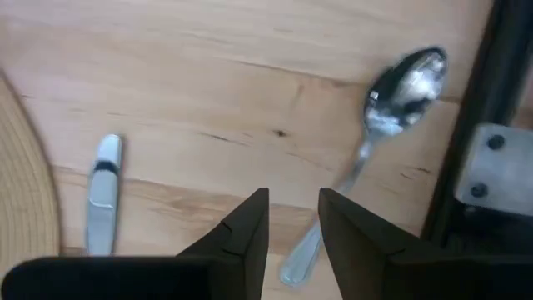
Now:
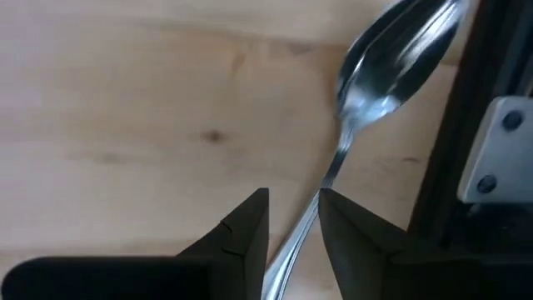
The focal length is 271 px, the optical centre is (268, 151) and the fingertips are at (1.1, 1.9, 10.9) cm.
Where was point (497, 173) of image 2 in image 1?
[487, 183]
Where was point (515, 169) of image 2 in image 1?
[503, 181]
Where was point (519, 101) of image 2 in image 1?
[499, 128]
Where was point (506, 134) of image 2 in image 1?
[492, 153]
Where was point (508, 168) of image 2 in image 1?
[497, 180]
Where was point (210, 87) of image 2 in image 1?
[281, 103]
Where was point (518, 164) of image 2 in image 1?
[506, 178]
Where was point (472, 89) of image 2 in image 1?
[467, 119]
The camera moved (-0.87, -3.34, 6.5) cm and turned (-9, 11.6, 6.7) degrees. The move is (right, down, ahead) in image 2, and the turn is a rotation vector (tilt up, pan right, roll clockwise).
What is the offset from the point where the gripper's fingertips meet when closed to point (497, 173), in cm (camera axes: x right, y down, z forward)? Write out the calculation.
Same point in image 1: (487, 183)
Lens distortion: small
With the camera's turn undone = (487, 183) rotated by (9, -11.6, -6.7) degrees = (408, 119)
Parallax in x = 408 - 497 = -89 px
Pixels from centre = 408 - 268 = 140 px
Depth = (focal length · move right - pixels from centre · move ahead) / parallax = (271 · (-0.87) - 140 · 6.5) / (-89) = (-235.77 - 910) / (-89) = -1145.77 / (-89) = 12.9 cm
Right of the camera ≈ 11.1 cm
Down from the camera ≈ 1.1 cm
Offset = (right, down, depth) - fingertips = (11.1, 1.1, 12.9) - (1.1, 1.9, 10.9) = (10.0, -0.8, 2.0) cm
Between the fingers? no
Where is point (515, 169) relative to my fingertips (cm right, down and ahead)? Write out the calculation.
Same point in image 1: (503, 181)
Lens distortion: small
With the camera's turn undone = (503, 181) rotated by (9, -11.6, -6.7) degrees = (420, 116)
Parallax in x = 420 - 515 = -95 px
Pixels from centre = 420 - 268 = 152 px
Depth = (focal length · move right - pixels from centre · move ahead) / parallax = (271 · (-0.87) - 152 · 6.5) / (-95) = (-235.77 - 988) / (-95) = -1223.77 / (-95) = 12.9 cm
Right of the camera = (x - centre x) · depth / focal length = (515 - 268) · 12.9 / 271 = 11.8 cm
Down from the camera = (y - centre y) · depth / focal length = (169 - 151) · 12.9 / 271 = 0.9 cm
Offset = (right, down, depth) - fingertips = (11.8, 0.9, 12.9) - (1.1, 1.9, 10.9) = (10.7, -1.0, 2.0) cm
Between the fingers? no
